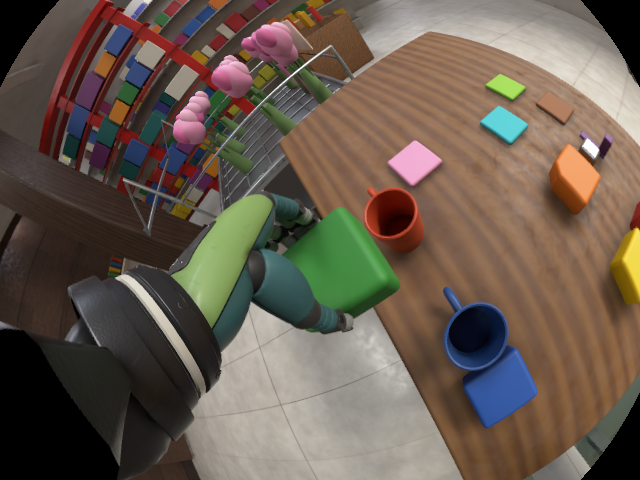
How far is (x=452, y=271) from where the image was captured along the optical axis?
0.950 ft

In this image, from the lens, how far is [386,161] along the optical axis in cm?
42.1

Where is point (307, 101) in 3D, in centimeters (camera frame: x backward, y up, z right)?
(-102.8, 78.0, -7.0)

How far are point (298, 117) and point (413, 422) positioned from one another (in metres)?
1.770

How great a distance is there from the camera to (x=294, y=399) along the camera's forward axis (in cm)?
118.6

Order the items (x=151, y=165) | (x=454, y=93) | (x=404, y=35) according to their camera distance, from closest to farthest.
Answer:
(x=454, y=93) < (x=404, y=35) < (x=151, y=165)

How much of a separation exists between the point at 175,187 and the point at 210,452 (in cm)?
426.9

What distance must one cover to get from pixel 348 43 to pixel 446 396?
110.66 inches

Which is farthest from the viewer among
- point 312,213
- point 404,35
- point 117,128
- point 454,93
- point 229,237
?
point 404,35

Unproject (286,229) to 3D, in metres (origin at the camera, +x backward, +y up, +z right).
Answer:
(-0.222, 0.011, -0.035)

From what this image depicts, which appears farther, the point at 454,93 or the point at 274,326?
the point at 274,326

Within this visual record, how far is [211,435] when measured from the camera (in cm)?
150.9

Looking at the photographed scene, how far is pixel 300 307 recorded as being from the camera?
0.109 metres

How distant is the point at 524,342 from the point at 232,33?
3.762m

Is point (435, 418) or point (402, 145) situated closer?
point (435, 418)

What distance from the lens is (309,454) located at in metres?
0.957

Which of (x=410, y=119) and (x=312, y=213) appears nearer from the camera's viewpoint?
(x=312, y=213)

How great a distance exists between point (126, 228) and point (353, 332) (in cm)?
196.9

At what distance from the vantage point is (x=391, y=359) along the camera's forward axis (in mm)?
970

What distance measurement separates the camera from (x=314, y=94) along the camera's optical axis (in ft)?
2.861

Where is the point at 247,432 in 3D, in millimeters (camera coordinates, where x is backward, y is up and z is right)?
(-1284, -1727, -651)

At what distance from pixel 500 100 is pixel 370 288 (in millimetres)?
533

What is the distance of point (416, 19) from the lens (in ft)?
5.715
